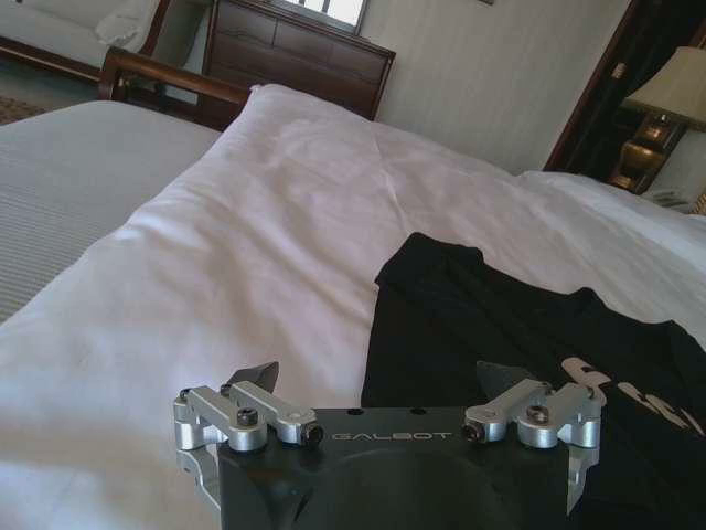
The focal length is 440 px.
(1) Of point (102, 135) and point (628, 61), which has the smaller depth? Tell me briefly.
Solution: Point (102, 135) is in front.
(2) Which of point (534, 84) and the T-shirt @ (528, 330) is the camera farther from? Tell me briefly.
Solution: Point (534, 84) is more distant.
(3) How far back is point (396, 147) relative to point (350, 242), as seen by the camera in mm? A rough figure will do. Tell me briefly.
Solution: Around 586 mm deeper.
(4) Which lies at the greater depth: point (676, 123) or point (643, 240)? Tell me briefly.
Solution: It would be point (676, 123).
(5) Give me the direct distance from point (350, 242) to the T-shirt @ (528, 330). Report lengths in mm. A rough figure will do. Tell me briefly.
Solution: About 213 mm.
